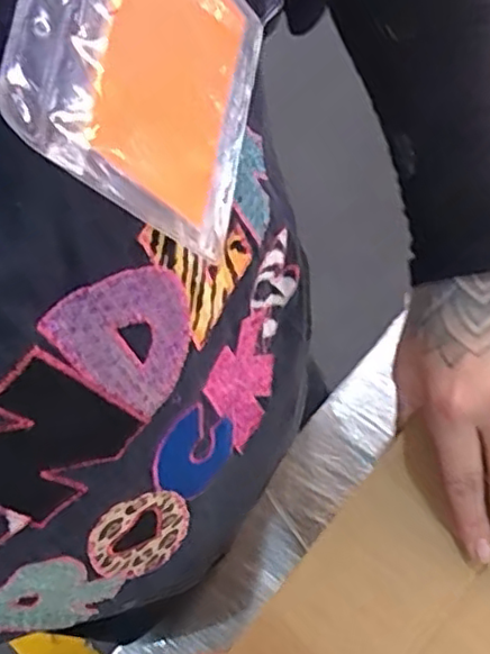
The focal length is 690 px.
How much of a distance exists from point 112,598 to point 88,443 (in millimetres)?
118

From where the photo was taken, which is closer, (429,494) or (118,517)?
(118,517)

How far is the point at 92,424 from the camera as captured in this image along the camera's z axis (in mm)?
247

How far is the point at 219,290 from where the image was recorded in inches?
11.03

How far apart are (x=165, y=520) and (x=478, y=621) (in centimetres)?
17.8

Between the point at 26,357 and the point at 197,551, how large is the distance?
0.186 metres

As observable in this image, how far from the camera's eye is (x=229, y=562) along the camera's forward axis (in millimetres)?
640

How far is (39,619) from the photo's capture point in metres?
0.303

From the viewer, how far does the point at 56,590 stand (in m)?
0.293

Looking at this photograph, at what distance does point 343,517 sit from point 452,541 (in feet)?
0.202

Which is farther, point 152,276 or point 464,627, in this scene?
point 464,627

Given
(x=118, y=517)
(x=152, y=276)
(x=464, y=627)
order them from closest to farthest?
(x=152, y=276) → (x=118, y=517) → (x=464, y=627)

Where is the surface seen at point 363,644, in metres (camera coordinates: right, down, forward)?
(0.064, 0.172, 0.349)

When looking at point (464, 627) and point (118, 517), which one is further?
point (464, 627)

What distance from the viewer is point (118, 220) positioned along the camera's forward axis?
0.710 ft

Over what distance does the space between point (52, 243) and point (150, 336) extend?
2.16 inches

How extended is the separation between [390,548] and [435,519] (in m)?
0.030

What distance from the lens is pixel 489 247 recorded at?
36.5 centimetres

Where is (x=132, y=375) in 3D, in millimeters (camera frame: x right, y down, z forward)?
(-40, 19, 250)

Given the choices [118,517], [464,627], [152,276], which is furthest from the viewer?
[464,627]

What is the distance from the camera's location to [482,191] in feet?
1.228

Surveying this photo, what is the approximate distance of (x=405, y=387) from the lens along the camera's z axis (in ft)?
1.248

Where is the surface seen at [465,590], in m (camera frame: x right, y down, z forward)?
(0.121, 0.144, 0.351)
